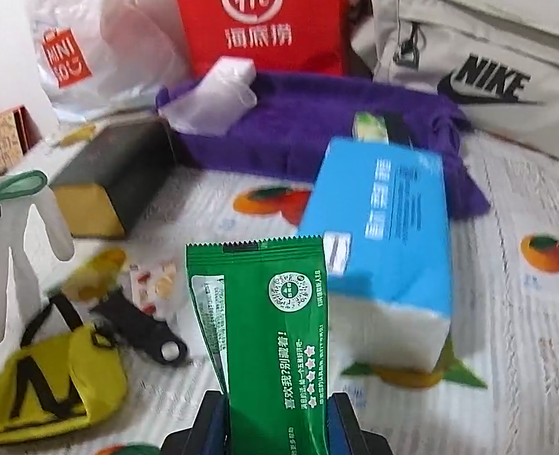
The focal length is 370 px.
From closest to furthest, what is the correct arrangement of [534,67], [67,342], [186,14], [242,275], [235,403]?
[235,403]
[242,275]
[67,342]
[534,67]
[186,14]

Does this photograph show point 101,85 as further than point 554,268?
Yes

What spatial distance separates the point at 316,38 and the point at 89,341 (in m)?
0.46

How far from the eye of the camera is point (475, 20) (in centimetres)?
35.8

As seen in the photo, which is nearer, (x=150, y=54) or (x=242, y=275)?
(x=242, y=275)

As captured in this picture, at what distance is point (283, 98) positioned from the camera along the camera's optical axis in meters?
0.49

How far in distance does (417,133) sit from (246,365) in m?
0.36

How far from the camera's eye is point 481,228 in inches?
10.91

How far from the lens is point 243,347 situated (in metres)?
0.12

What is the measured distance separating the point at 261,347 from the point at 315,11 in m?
0.47

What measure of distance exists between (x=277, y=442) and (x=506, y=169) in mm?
378

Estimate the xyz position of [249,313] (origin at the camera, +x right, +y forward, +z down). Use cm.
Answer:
(-1.1, 12.5, 3.0)

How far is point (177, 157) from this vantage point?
1.223 ft

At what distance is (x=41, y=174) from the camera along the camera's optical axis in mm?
228

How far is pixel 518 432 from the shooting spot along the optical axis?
150 millimetres

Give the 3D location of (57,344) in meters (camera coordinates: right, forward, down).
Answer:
(-0.150, 0.205, 0.071)

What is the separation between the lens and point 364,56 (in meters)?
0.47

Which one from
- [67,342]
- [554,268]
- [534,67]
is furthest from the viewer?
[534,67]

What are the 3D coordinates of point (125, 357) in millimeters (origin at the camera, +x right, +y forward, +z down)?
(-100, 210, 79)

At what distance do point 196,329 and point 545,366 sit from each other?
0.23 m

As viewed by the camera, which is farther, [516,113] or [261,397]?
[516,113]

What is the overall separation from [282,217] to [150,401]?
0.18 m

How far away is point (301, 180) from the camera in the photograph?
0.34 meters
